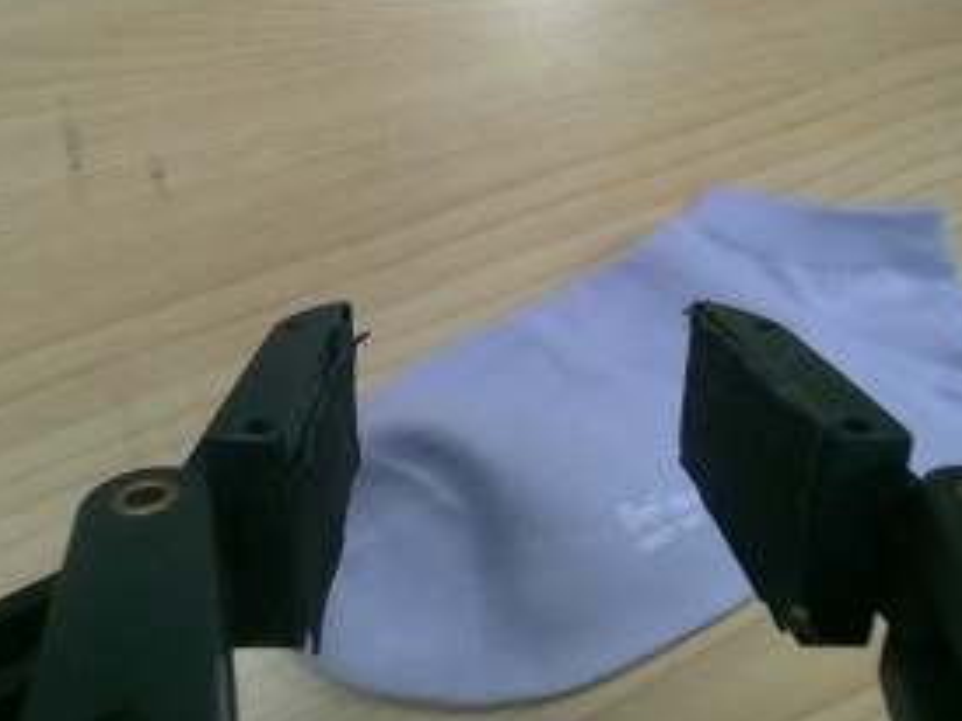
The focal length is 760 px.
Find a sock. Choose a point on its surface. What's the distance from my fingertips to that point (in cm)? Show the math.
Where the fingertips would meet: pixel (509, 369), depth ≈ 11.4 cm
Sock: pixel (540, 565), depth ≈ 15.4 cm
Forward = object depth − fingertip depth = 15.4 − 11.4 = 4.0 cm
Right of the fingertips ≈ 1.0 cm
Down from the fingertips ≈ 4.2 cm
Straight-line distance = √(forward² + right² + down²) = √(4.0² + 1.0² + 4.2²) = 5.9 cm
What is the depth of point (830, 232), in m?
0.20
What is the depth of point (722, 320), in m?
0.10
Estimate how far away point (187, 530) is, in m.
0.06
